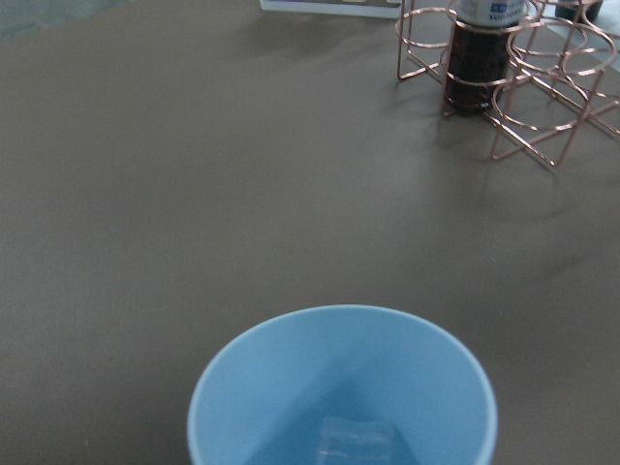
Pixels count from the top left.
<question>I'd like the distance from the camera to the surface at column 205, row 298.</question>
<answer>about 33 cm</answer>
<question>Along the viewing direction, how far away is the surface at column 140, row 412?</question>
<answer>about 28 cm</answer>
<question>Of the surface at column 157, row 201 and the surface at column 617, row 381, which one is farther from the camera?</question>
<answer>the surface at column 157, row 201</answer>
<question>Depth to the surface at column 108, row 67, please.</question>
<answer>about 58 cm</answer>
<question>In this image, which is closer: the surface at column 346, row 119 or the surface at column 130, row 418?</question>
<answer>the surface at column 130, row 418</answer>
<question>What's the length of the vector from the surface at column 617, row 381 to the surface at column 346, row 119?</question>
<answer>about 32 cm</answer>
